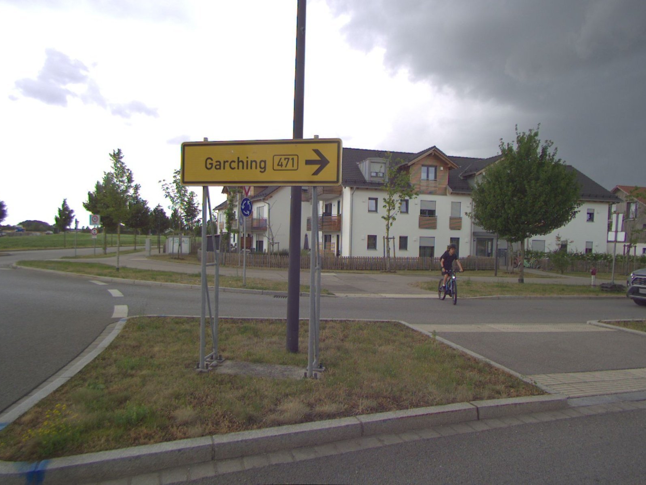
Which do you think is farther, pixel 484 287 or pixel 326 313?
pixel 484 287

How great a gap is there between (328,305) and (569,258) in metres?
26.3

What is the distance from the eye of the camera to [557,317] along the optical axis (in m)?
8.92

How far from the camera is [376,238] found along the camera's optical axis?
3229 centimetres

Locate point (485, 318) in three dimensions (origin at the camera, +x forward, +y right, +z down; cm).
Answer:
(836, 335, 151)

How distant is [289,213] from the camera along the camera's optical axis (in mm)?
43208

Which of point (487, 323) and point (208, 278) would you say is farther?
point (208, 278)

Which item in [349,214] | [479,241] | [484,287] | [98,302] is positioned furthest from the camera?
[479,241]

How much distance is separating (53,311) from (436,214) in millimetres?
30380

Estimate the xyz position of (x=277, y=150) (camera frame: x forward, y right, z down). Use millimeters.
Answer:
(4037, -470, -902)

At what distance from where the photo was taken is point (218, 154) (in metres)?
4.15

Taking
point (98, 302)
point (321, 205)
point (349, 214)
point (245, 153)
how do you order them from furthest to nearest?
point (321, 205) > point (349, 214) > point (98, 302) > point (245, 153)

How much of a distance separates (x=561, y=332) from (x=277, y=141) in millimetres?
6083

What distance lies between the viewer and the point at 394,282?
52.8 ft

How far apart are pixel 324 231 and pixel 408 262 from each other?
1195 centimetres

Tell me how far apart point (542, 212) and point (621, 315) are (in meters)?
9.67

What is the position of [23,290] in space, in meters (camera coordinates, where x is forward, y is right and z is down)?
(9.28, -7.21, 1.12)

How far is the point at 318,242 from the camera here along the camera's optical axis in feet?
134

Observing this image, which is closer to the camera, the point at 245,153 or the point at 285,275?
the point at 245,153

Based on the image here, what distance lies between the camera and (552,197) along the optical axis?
17199mm

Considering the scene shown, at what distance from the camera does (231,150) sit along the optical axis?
4.13 metres

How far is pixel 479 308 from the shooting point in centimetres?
989

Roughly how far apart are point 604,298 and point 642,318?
481cm
